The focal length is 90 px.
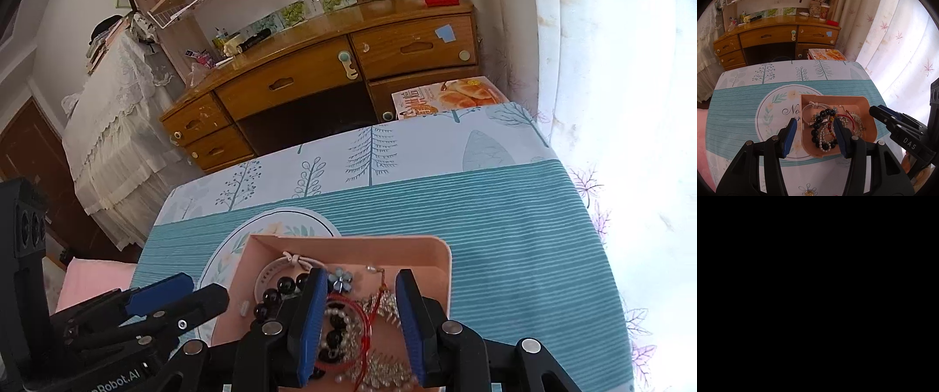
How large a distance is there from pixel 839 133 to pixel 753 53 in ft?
3.003

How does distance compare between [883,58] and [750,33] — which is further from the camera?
[750,33]

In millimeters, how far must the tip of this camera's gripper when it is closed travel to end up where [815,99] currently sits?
86

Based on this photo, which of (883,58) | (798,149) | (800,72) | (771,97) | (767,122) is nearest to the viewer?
(798,149)

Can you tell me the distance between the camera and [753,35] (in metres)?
0.483

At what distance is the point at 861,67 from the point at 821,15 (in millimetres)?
678

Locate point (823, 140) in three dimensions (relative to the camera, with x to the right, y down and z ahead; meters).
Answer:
(0.017, 0.100, 0.187)

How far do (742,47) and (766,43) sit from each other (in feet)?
0.747

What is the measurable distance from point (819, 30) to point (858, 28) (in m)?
0.293

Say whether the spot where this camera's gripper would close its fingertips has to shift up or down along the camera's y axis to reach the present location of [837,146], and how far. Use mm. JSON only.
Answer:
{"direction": "down", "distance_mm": 83}

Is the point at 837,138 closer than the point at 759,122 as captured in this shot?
Yes

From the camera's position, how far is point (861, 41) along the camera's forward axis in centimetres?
49.0

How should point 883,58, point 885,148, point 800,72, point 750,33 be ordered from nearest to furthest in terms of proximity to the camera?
point 885,148
point 800,72
point 883,58
point 750,33

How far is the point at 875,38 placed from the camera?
0.363m

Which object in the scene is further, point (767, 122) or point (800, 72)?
point (800, 72)

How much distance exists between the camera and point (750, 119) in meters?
0.185

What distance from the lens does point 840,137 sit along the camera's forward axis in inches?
3.28

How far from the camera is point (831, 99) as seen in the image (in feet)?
0.725

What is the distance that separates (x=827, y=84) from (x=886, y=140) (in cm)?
27.4

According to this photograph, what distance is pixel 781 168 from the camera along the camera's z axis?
0.139 metres

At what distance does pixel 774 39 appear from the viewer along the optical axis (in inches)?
22.65

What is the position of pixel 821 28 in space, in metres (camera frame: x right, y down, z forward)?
(0.046, -0.508, 0.580)

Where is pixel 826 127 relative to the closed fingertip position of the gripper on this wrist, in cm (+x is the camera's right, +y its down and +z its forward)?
(2.5, 3.9, 7.3)

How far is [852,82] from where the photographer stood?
0.318 metres

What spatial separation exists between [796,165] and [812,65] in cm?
31.7

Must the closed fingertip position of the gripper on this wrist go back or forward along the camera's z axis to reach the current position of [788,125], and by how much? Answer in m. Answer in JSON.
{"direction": "back", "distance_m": 0.032}

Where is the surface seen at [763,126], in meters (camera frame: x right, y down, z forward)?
(-0.124, 0.076, 0.185)
